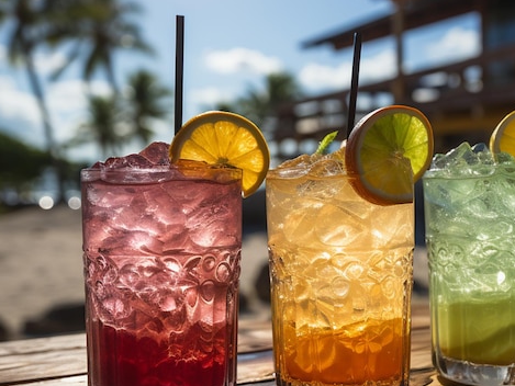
Relative to the camera, the orange drink at x=344, y=272 sits at a depth of 0.52 m.
